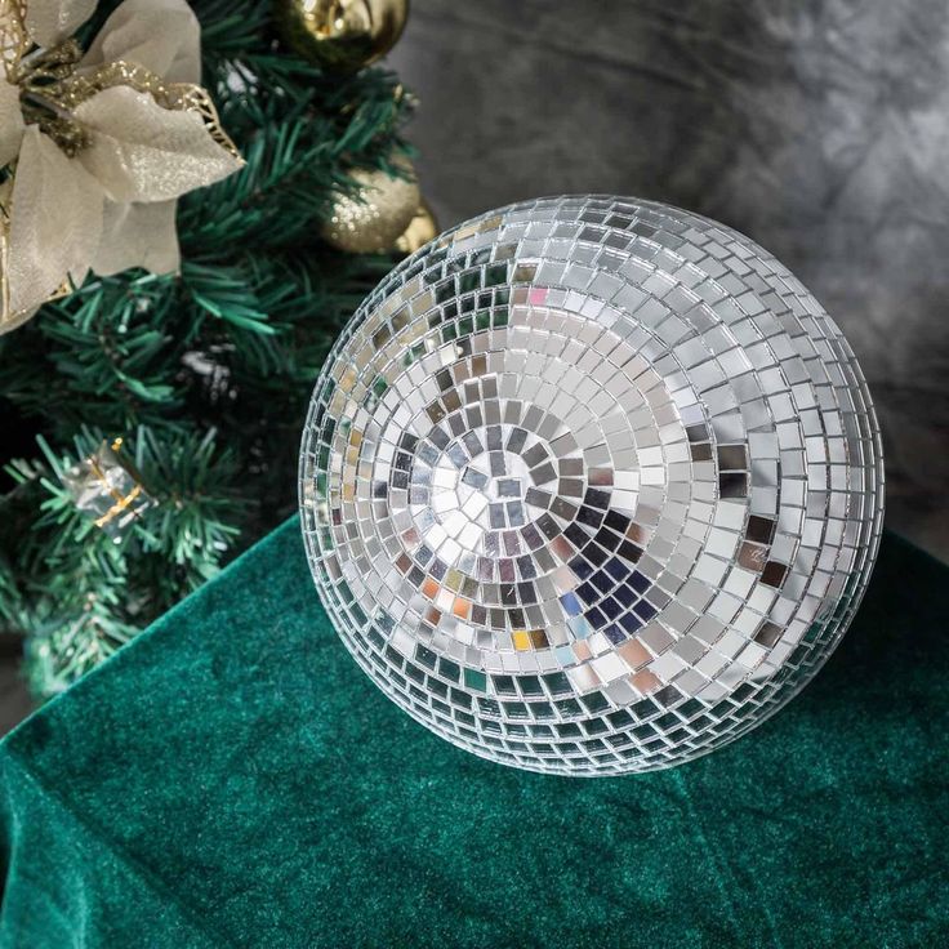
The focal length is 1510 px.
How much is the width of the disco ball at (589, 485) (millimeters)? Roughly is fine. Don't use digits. One hundred eighty-eight millimetres.
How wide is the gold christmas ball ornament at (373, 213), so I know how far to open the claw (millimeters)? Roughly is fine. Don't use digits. Fifty-two millimetres.
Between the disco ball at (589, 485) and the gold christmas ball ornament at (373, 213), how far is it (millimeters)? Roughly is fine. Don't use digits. Three hundred ten millimetres.
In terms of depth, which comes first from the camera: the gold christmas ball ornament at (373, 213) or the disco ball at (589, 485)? The disco ball.
